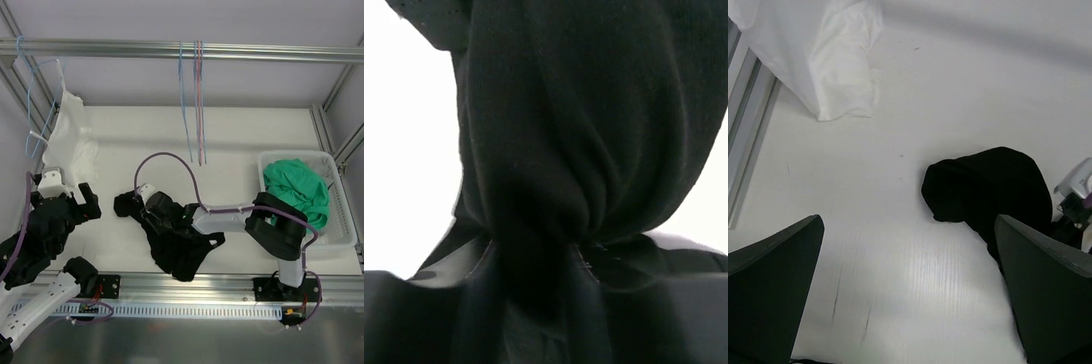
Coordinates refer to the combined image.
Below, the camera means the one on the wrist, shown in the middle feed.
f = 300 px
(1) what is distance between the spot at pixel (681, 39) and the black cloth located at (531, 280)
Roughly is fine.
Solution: 106 mm
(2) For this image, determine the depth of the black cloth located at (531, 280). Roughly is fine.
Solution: 120 mm
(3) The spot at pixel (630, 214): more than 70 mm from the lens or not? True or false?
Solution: true
